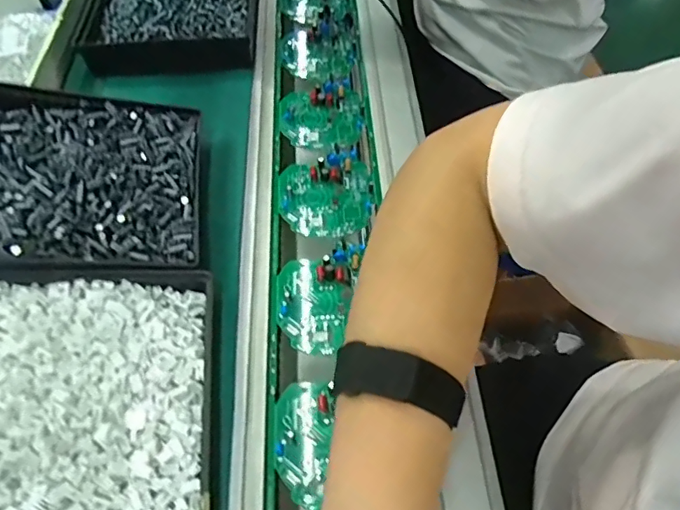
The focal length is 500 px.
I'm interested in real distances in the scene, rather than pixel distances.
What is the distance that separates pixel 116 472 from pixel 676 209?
30.8 cm

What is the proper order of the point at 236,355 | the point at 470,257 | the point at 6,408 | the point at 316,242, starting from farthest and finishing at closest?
the point at 316,242 > the point at 236,355 > the point at 6,408 > the point at 470,257

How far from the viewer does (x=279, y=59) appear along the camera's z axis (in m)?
0.556

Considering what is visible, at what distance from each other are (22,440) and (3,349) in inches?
2.39

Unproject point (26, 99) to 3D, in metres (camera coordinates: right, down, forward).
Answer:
(-0.242, -0.121, 0.413)

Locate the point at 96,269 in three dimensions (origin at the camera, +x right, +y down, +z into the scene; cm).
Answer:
(-16.0, 0.9, 34.6)

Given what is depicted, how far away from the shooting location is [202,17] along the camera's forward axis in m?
0.561

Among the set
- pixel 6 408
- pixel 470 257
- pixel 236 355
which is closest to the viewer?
pixel 470 257

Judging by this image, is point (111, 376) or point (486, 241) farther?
point (111, 376)

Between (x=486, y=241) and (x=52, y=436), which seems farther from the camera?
(x=52, y=436)

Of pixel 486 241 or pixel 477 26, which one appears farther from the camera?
pixel 477 26

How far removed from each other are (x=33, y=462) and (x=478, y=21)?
712 mm

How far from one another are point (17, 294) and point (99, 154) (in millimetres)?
129

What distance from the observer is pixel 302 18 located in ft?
1.961

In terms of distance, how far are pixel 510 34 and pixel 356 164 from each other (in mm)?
391

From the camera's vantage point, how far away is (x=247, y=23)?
548 mm

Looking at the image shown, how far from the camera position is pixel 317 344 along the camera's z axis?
0.370 m

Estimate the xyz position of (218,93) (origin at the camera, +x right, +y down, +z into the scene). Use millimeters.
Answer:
(-119, -159, 506)

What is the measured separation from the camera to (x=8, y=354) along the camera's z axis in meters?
0.307

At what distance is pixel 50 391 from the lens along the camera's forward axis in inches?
11.81

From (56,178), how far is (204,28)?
0.259 metres

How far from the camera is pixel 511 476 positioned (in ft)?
1.604

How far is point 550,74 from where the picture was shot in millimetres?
710
